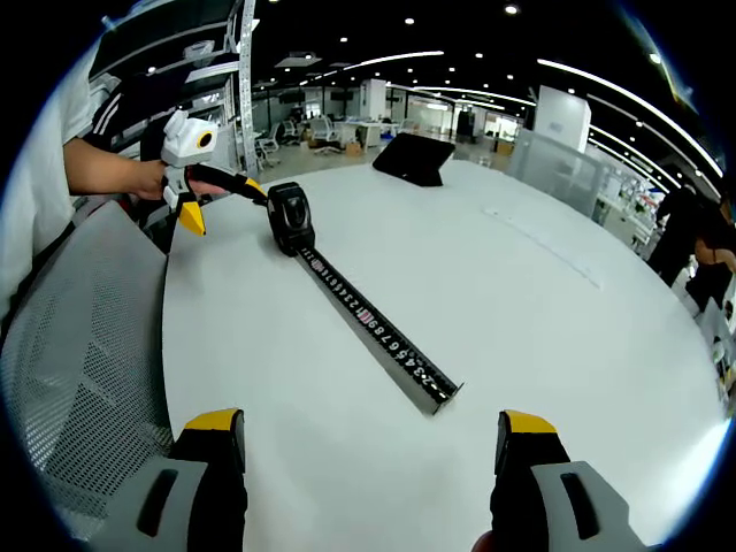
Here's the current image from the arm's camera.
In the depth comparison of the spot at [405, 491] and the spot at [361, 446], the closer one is the spot at [405, 491].
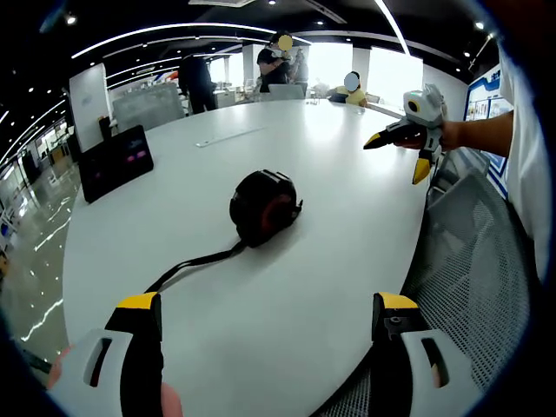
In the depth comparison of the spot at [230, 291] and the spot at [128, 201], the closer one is the spot at [230, 291].
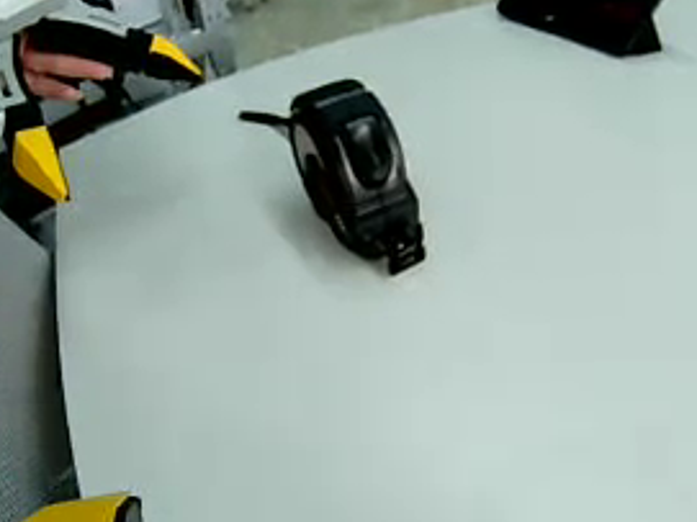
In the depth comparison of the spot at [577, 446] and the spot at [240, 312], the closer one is the spot at [577, 446].
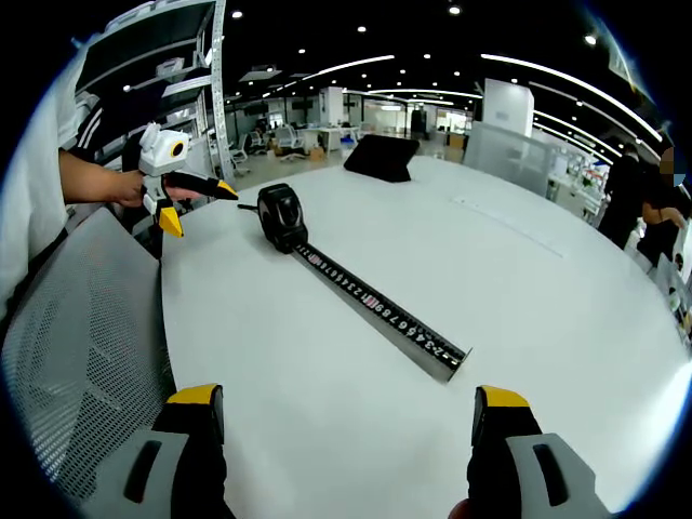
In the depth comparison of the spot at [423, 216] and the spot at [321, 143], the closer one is the spot at [423, 216].
